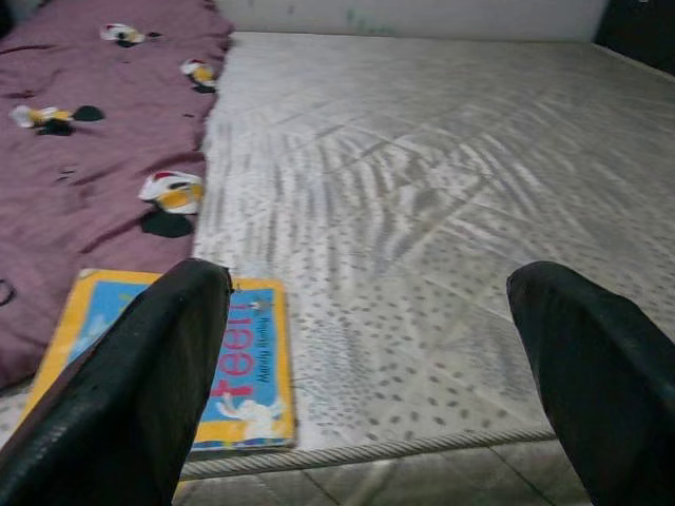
Estimate the real-world distance between pixel column 464, row 276 and pixel column 555, row 285. I need it in cm. Answer in JSON.
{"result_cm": 40.7}

How far does pixel column 555, row 285 lie from the point of view of this shot, in cm? Answer in JSON.
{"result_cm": 8.5}

Please report the distance between the lens and pixel column 199, row 70. I need it in cm. Answer in JSON.
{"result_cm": 87.8}

What distance separates pixel column 320, row 149 from the camera, in cm? Answer in JSON.
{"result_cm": 71.2}

At what distance from the camera does pixel column 79, row 144 appear, in cm? Answer in JSON.
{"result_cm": 63.3}

How far is pixel column 199, row 70 away from pixel column 79, row 144, in cm? Answer in JSON.
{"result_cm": 33.8}

